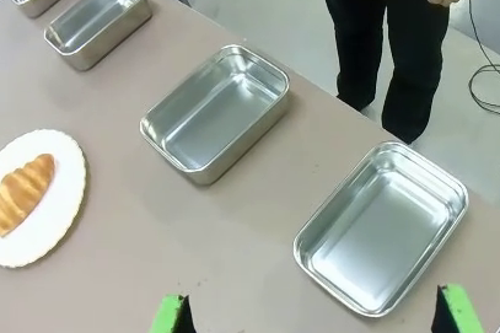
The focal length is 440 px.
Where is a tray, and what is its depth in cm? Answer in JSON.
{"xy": [372, 238], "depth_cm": 51.3}
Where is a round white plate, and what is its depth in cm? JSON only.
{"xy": [15, 250], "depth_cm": 54.1}
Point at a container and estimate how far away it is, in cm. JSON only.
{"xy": [127, 14], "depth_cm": 67.3}
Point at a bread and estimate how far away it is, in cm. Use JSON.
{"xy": [23, 188], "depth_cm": 55.9}
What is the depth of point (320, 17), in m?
1.889
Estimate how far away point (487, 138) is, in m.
1.529
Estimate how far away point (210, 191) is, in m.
0.563
